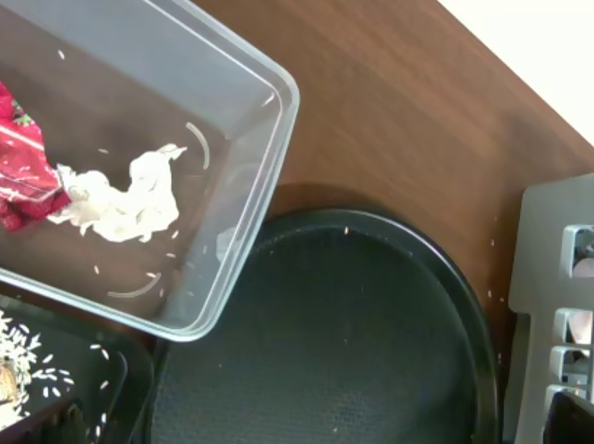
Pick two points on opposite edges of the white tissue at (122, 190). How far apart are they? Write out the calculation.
True size ≈ 7.2 cm
Edge pixels: (64, 184), (173, 196)
Apparent size = √((173 - 64)² + (196 - 184)²) = 110 px
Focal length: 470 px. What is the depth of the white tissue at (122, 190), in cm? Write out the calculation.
Depth = focal length · true size / apparent size = 470 · 7.2 / 110 = 30.8 cm
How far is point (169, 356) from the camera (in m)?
0.336
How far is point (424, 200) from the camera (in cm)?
49.6
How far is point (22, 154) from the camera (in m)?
0.291
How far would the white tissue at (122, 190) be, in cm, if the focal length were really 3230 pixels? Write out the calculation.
Depth = focal length · true size / apparent size = 3230 · 7.2 / 110 = 211.4 cm
